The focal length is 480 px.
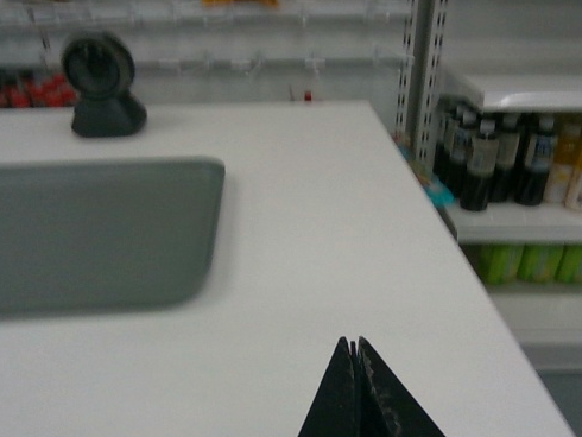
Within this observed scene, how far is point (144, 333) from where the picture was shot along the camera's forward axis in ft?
1.071

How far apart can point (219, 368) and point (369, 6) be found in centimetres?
108.0

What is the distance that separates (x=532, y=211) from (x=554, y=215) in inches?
1.89

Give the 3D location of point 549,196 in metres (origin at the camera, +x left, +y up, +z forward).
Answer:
(-0.638, 0.054, 1.154)

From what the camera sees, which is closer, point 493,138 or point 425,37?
point 493,138

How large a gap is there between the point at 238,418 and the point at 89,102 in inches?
21.55

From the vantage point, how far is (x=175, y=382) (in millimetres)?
287

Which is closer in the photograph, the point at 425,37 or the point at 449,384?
the point at 449,384

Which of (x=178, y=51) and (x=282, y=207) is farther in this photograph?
(x=178, y=51)

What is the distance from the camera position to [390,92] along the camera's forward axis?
127.8cm

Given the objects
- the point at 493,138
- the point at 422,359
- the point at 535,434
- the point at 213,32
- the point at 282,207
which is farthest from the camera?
the point at 213,32

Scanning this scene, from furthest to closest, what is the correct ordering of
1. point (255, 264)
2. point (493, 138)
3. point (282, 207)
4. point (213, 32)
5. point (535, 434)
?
point (213, 32) > point (493, 138) > point (282, 207) > point (255, 264) > point (535, 434)

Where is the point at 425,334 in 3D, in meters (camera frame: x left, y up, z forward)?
(-0.093, -0.080, 0.321)

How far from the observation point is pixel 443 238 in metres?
0.433

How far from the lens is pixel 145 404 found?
0.898ft

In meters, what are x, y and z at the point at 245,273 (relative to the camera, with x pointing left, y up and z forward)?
(0.037, -0.045, 0.386)

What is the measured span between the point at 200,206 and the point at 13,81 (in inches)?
37.90

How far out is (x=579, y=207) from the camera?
1106 mm

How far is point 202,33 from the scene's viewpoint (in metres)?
1.199

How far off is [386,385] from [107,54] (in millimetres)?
668

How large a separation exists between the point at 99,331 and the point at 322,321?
156 millimetres

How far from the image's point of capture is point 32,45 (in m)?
1.216

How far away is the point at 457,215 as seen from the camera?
1114mm
